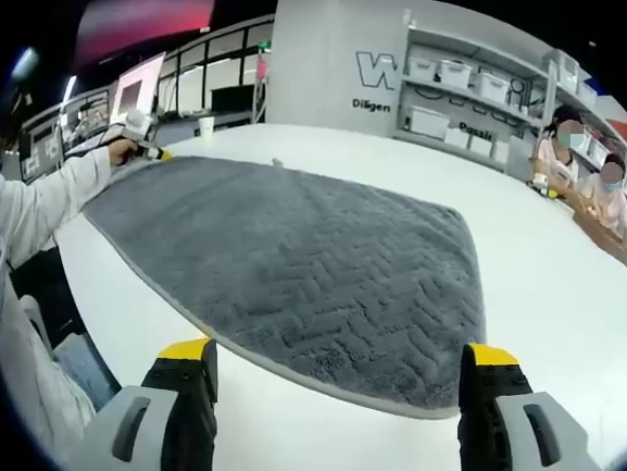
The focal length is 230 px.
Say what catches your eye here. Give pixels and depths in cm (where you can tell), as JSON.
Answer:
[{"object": "white sleeve", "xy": [38, 209]}, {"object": "white table", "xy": [537, 285]}, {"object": "dark grey towel", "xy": [298, 263], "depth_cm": 20.7}]

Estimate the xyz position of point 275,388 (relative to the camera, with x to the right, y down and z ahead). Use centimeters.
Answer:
(-2.5, 9.2, 11.5)

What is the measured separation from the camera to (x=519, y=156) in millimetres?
955

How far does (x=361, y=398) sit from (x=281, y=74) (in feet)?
10.631

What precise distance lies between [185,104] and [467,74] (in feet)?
17.218

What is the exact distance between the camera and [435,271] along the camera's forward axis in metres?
0.202

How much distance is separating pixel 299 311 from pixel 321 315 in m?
0.016

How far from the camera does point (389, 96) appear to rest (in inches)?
87.86

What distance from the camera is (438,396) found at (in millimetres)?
102

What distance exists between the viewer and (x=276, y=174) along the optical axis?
0.410 metres

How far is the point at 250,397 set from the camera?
108mm

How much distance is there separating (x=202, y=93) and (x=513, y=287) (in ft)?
17.337

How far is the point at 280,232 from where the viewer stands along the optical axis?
0.249 metres

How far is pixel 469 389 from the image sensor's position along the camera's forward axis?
0.197ft

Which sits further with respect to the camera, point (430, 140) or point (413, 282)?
point (430, 140)

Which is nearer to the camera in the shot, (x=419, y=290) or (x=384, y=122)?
(x=419, y=290)

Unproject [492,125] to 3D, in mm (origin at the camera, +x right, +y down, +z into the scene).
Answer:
(2037, -1309, 1834)

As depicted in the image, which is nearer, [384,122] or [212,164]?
[212,164]
